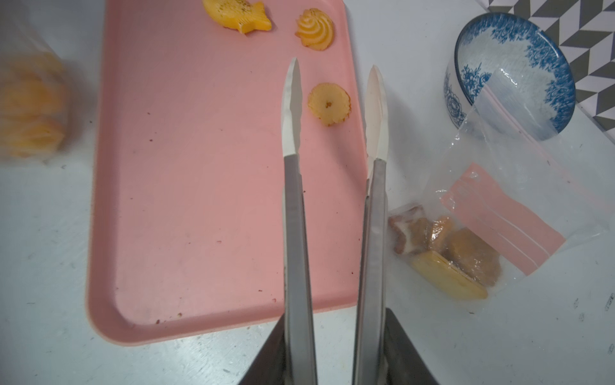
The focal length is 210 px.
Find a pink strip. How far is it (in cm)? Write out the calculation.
Position in the image: (498, 226)
Edge pixels: (485, 240), (518, 201)
Size in pixels = sqrt((518 - 485)**2 + (240 - 201)**2) = 51 px
Physical size ~ 3.7 cm
Depth = focal length * physical size / size in pixels = 210 * 3.7 / 51 = 15.2 cm
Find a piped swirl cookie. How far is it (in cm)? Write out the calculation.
Position in the image: (314, 29)
Edge pixels: (297, 19), (333, 39)
Size in pixels = sqrt((333 - 297)**2 + (39 - 19)**2) = 41 px
Physical size ~ 4.2 cm
Depth = focal length * physical size / size in pixels = 210 * 4.2 / 41 = 21.5 cm
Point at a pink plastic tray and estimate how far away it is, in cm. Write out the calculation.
Position in the image: (200, 207)
Edge pixels: (227, 29), (227, 328)
Size in pixels = 328 - 29 = 299 px
Physical size ~ 26.2 cm
Depth = focal length * physical size / size in pixels = 210 * 26.2 / 299 = 18.4 cm
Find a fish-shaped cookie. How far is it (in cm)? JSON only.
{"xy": [236, 14], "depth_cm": 21.1}
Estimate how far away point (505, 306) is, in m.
0.212
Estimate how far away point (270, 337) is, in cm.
7.6
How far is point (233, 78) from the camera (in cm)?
21.0
